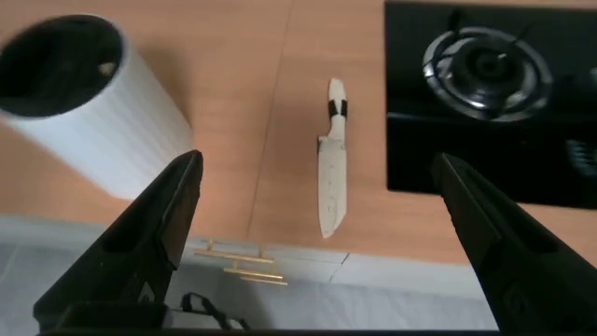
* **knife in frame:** yes
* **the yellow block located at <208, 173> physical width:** not visible
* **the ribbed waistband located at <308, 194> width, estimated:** not found
